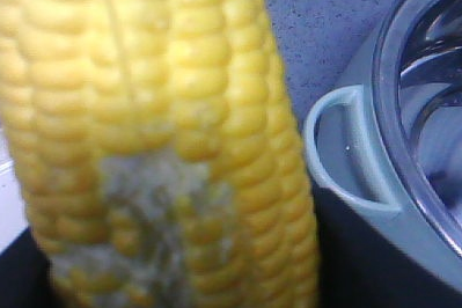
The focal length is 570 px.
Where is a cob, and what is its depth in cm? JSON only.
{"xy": [132, 64], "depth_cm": 7.7}
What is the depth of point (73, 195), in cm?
8.1
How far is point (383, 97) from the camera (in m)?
0.314
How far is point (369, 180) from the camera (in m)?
0.303
